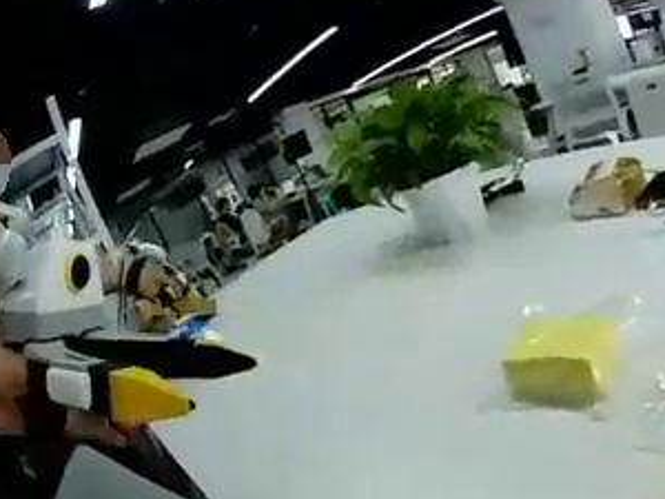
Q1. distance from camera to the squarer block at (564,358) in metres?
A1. 0.32 m

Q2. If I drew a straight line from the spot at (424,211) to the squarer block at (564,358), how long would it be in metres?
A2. 0.59 m

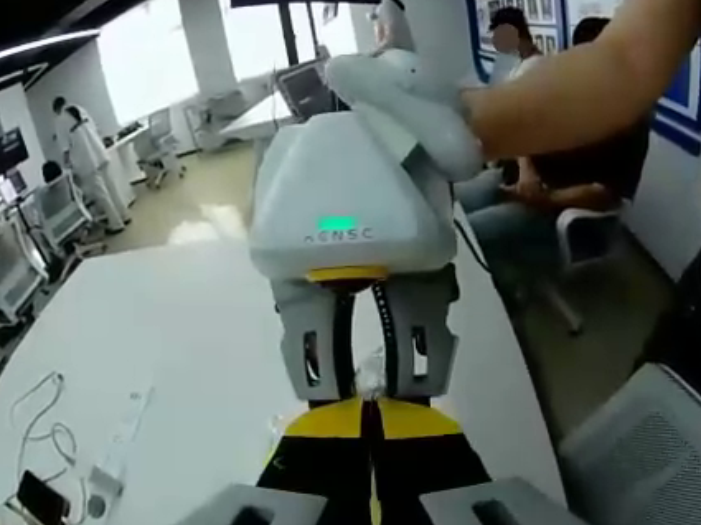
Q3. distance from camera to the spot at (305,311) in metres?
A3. 0.13 m

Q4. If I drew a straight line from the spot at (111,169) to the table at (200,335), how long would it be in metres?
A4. 3.55 m

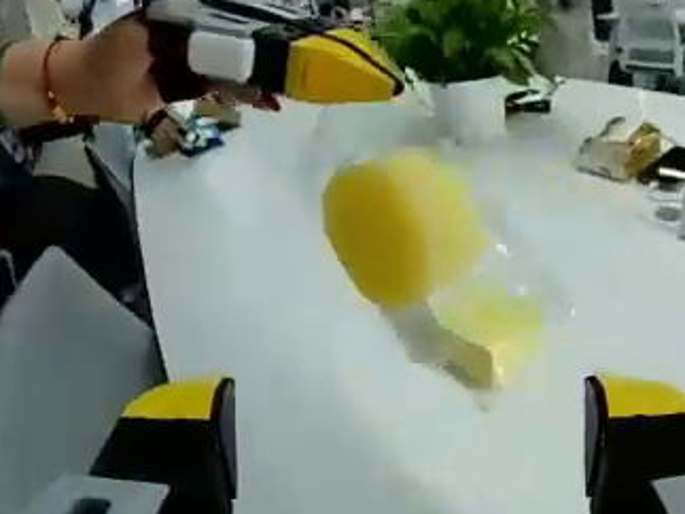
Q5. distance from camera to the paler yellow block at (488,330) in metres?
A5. 0.36 m

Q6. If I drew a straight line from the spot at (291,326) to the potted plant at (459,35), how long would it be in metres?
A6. 0.53 m

